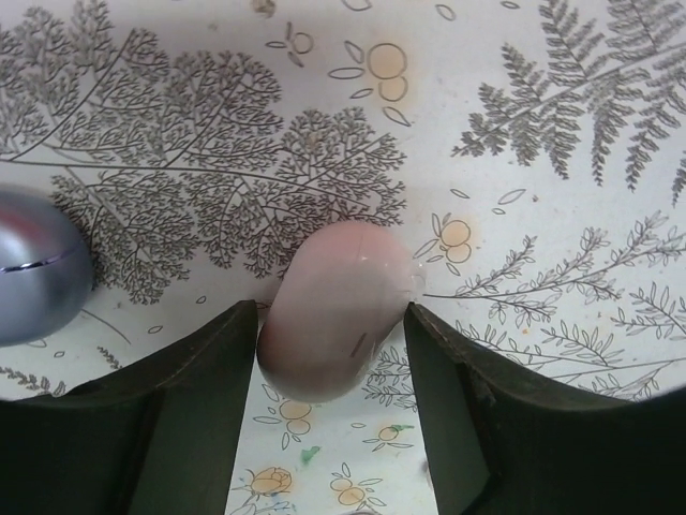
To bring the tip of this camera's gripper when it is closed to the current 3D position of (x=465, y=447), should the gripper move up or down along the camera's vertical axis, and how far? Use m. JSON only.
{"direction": "down", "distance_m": 0.019}

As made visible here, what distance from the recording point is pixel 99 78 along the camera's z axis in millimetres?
116

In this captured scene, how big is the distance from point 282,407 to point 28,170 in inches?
4.76

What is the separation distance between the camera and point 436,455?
0.10m

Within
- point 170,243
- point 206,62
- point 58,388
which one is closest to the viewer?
point 206,62

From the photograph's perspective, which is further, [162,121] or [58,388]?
[58,388]

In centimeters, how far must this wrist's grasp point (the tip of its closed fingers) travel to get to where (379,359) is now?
3.2

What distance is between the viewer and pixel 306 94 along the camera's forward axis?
12.2 cm

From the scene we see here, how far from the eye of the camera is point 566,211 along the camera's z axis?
0.14 m

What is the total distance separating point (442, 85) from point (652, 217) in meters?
0.09

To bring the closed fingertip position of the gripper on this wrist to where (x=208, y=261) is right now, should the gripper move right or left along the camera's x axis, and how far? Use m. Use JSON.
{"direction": "left", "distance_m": 0.041}

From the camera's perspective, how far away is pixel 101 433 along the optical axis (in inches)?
2.02

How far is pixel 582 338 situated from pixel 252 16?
0.542 ft

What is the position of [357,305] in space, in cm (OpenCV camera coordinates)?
(0.7, 1.4, 13.2)

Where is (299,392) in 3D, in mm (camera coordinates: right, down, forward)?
(-12, 44, 140)

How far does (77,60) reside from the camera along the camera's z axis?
11.4 centimetres

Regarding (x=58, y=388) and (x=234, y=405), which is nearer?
(x=234, y=405)

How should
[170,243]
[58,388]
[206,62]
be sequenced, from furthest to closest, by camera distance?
[58,388], [170,243], [206,62]

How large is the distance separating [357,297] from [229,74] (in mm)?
75

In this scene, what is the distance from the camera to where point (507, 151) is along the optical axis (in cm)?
13.4

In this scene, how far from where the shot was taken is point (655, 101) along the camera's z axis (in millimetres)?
130

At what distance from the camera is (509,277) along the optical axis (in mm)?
153

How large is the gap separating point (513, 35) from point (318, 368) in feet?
0.38

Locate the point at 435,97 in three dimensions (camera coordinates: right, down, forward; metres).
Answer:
(0.030, -0.049, 0.125)

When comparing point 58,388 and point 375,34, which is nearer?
point 375,34

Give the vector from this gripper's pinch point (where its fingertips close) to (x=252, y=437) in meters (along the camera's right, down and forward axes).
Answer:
(-0.033, 0.056, 0.027)

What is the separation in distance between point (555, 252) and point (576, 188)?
2.4 centimetres
